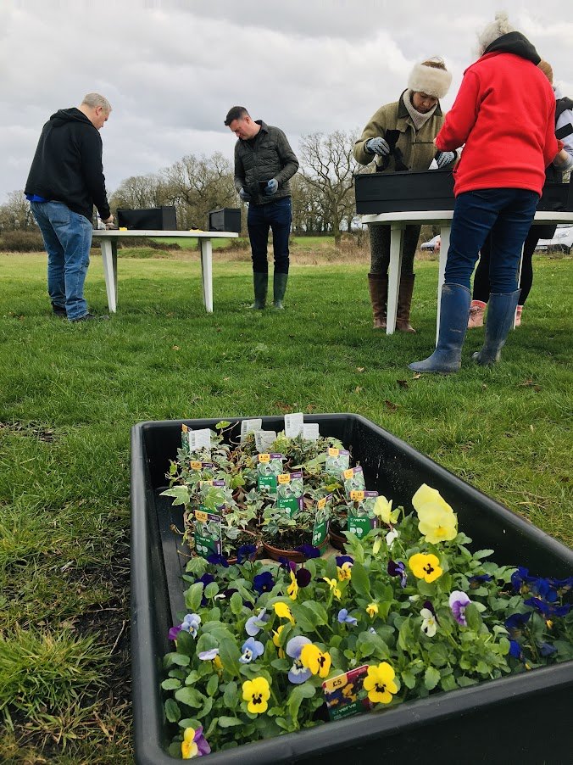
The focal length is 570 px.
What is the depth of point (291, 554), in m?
1.52
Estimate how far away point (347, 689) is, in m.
0.87
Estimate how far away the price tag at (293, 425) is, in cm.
193.0
